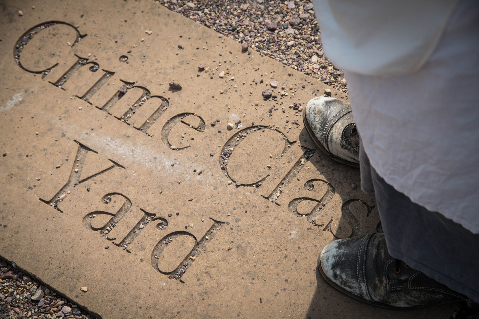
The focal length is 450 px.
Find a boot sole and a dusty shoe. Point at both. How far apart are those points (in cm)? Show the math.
Boot sole: at (369, 302), depth ≈ 72.3 cm
Dusty shoe: at (379, 276), depth ≈ 70.1 cm
Difference across the image ≈ 4.9 cm
Depth difference = 72.3 − 70.1 = 2.2 cm
Straight-line distance = √(difference across the image² + depth difference²) = √(4.9² + 2.2²) = 5.4 cm
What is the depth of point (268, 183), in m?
0.845
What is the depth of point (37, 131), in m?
0.914
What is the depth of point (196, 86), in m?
0.952
